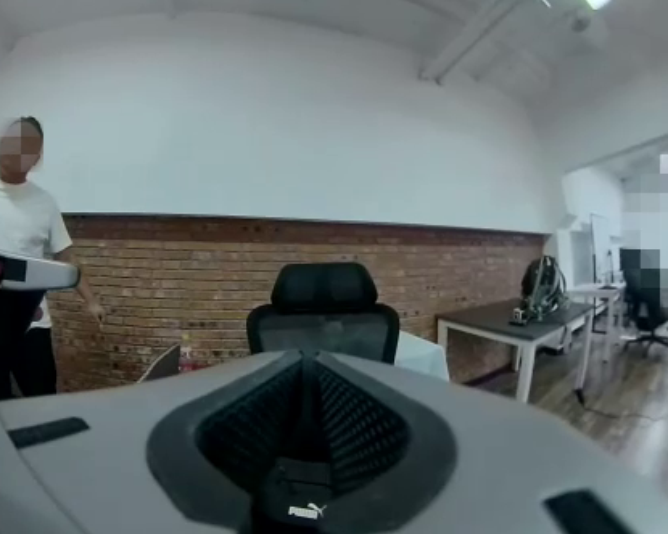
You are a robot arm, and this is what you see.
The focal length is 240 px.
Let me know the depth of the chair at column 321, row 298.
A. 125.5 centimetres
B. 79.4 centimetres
B
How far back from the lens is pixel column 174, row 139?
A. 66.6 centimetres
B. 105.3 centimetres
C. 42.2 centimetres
B
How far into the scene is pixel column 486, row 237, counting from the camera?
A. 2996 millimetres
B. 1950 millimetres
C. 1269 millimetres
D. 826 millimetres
B
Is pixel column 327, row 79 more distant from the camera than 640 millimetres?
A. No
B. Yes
B
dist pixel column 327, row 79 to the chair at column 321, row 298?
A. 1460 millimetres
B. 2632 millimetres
A
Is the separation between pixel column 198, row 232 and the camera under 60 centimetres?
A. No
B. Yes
A
